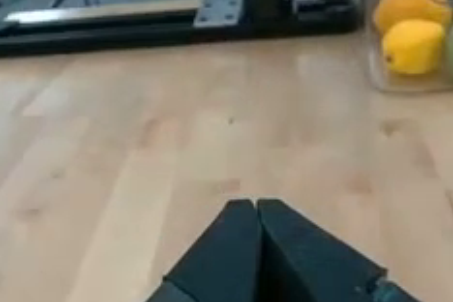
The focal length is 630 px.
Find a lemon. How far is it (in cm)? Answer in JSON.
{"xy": [415, 35], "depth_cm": 56.2}
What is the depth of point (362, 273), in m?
0.077
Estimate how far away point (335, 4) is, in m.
0.729
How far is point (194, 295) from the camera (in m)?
0.072
